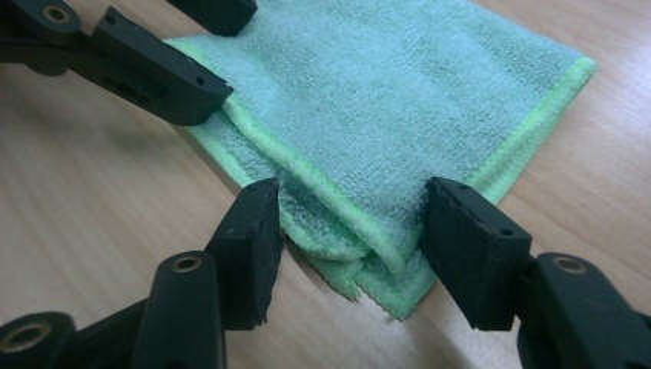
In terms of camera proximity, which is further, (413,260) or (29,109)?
(29,109)

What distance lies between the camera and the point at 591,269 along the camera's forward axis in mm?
60

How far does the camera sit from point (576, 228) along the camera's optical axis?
112mm

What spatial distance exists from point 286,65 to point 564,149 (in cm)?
11.1

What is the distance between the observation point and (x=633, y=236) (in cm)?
11.1

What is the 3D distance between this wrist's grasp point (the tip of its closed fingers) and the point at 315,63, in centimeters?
5.1

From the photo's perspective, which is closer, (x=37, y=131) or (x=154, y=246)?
(x=154, y=246)

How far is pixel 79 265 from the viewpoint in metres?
0.10

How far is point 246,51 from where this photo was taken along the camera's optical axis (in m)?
0.14

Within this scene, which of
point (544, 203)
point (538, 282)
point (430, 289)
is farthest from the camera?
point (544, 203)

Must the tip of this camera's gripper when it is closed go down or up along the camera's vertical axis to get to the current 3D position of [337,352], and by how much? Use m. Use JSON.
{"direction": "down", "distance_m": 0.041}

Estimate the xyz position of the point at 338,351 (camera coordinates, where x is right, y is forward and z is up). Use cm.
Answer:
(0.4, 9.3, -4.7)

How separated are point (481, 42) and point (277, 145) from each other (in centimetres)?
8.8

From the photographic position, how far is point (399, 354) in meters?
0.09

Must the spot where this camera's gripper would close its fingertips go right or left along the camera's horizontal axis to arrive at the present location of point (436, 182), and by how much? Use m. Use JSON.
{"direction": "right", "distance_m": 0.021}

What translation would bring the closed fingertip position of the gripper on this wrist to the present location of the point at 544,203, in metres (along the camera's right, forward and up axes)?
(0.068, 0.004, 0.000)

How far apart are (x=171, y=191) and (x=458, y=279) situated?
3.82 inches

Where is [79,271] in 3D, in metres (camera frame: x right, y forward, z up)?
(-0.077, 0.104, -0.027)

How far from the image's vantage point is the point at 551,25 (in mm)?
168

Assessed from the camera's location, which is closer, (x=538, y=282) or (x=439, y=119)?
(x=538, y=282)

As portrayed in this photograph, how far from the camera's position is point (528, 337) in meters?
0.06

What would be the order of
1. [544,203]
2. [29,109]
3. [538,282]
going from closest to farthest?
[538,282], [544,203], [29,109]

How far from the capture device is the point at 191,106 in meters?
0.11

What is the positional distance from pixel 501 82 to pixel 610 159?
57mm

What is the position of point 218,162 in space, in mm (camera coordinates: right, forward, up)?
(-38, 120, 8)

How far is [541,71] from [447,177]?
0.06 m

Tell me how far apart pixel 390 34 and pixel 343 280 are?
0.313 feet
